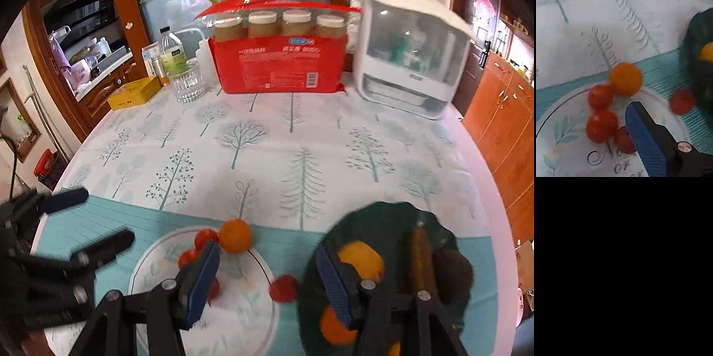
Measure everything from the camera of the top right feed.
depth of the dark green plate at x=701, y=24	321 millimeters.
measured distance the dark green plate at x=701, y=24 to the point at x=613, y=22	151 millimeters.
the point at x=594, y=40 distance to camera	279 millimeters.
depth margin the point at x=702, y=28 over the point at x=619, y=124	76 millimeters.
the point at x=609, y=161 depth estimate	227 millimeters.
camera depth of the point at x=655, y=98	272 millimeters.
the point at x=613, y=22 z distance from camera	300 millimeters.
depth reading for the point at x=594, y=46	275 millimeters.
